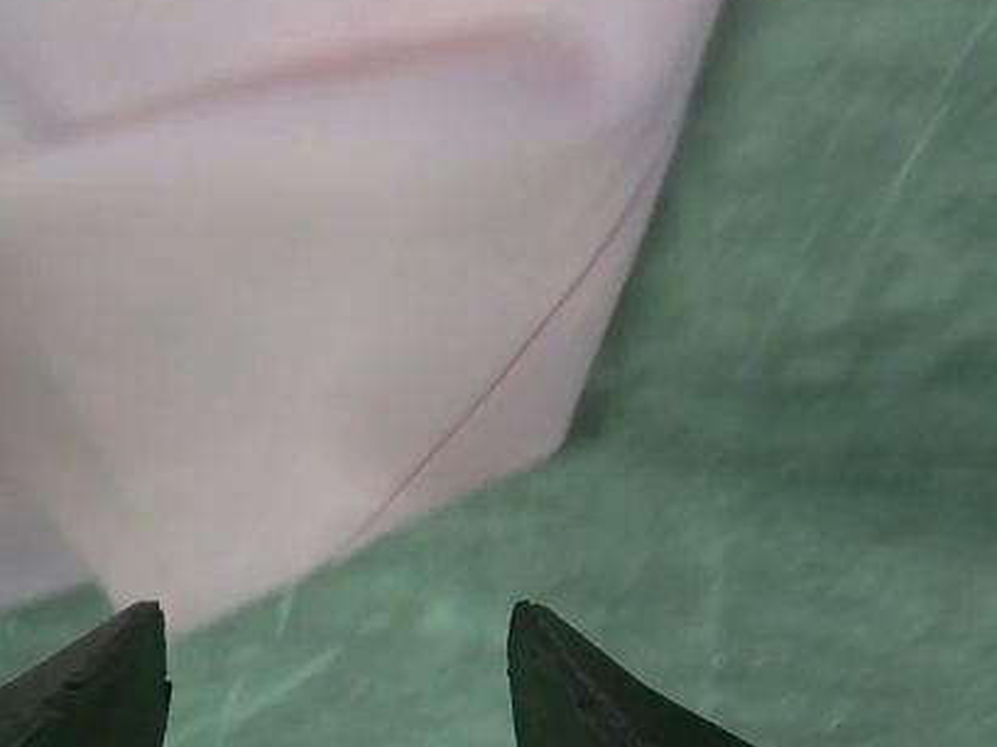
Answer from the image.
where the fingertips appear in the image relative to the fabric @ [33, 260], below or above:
below
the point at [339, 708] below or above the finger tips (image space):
below
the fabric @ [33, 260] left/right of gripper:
left
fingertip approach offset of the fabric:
9 centimeters
